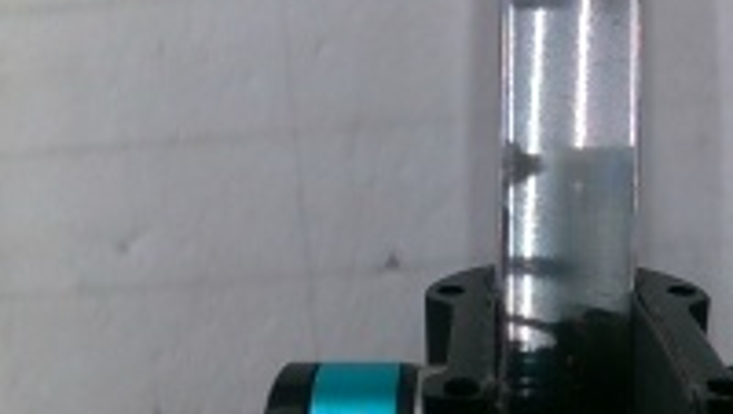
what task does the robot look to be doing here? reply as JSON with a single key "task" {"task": "holding a shiny tube between black gripper jaws"}
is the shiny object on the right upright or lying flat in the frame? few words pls Upright in the frame
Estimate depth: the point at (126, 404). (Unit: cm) 11.8
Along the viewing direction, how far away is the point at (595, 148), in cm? 8.6
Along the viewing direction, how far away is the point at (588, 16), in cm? 8.7
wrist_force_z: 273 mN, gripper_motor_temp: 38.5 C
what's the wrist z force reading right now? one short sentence The wrist z force reads 273 mN.
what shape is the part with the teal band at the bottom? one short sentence It looks like a cylinder lying on its side.
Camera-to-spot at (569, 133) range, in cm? 8.6
